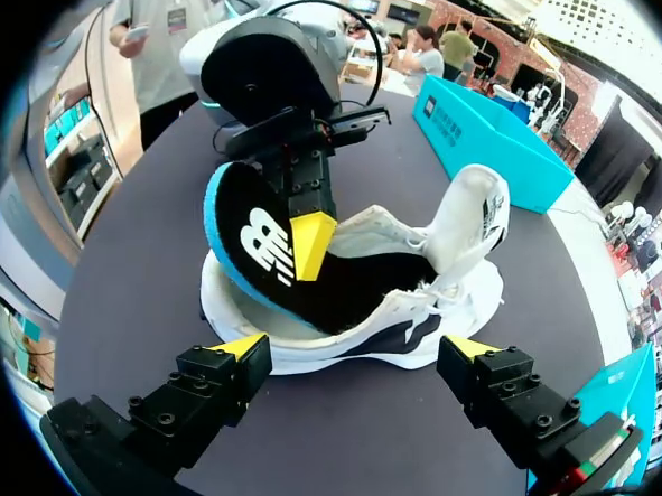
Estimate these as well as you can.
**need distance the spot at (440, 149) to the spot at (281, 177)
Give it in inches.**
They're about 16.7 in apart.

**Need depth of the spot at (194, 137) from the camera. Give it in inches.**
The camera is 15.7 in from the spot at (194, 137).

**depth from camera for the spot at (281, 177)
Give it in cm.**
It's 14.4 cm away.

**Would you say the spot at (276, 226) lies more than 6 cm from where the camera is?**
Yes.

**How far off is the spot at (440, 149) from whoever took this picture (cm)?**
Maybe 43.4 cm.

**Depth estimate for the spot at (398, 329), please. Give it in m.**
Somewhere near 0.149 m.

